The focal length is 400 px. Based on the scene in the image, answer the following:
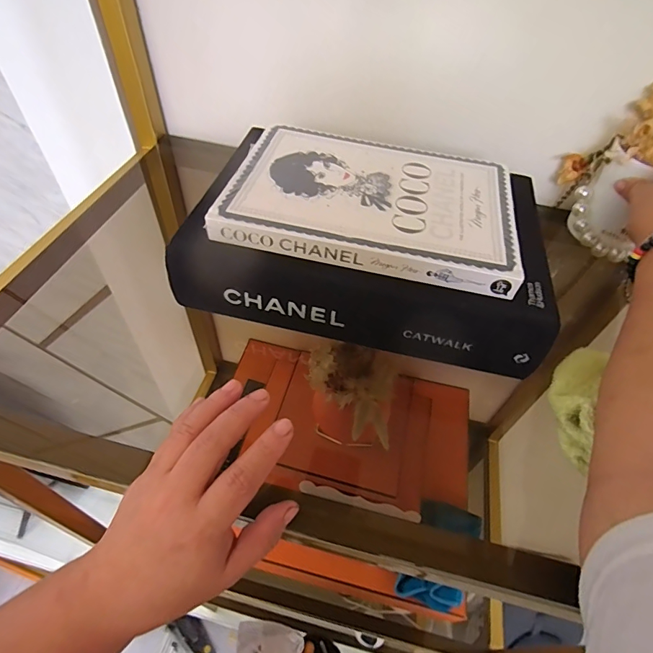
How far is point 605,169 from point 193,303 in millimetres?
410

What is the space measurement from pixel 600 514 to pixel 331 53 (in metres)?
0.551

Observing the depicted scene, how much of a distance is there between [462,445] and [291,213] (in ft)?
1.904

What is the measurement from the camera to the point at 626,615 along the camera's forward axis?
167mm

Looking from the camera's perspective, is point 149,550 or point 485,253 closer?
point 149,550

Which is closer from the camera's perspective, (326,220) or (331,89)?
(326,220)

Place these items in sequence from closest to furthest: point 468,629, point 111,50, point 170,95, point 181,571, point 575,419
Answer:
1. point 181,571
2. point 575,419
3. point 111,50
4. point 170,95
5. point 468,629

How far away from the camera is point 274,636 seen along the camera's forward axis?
53.7cm

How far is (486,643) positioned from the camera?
2.072 ft

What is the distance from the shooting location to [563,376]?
0.300 metres

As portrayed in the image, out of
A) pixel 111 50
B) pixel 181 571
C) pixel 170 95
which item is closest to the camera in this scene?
pixel 181 571

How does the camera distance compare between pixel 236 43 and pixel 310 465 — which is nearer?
pixel 236 43

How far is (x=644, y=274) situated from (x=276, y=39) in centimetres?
47.2

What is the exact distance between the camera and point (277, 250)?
0.293 meters

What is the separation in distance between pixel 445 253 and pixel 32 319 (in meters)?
1.086

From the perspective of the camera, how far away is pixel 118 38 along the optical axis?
1.400ft

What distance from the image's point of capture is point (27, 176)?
64.1cm

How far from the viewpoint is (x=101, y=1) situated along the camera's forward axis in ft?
1.325

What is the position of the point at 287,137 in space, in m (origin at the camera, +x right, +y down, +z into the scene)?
(-0.036, -0.171, 0.364)

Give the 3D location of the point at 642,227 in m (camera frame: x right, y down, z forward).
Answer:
(0.254, -0.080, 0.324)

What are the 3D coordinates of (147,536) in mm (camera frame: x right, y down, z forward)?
(-91, 106, 204)

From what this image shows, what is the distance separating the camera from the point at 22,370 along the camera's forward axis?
1297mm

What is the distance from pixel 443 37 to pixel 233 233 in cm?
40.3
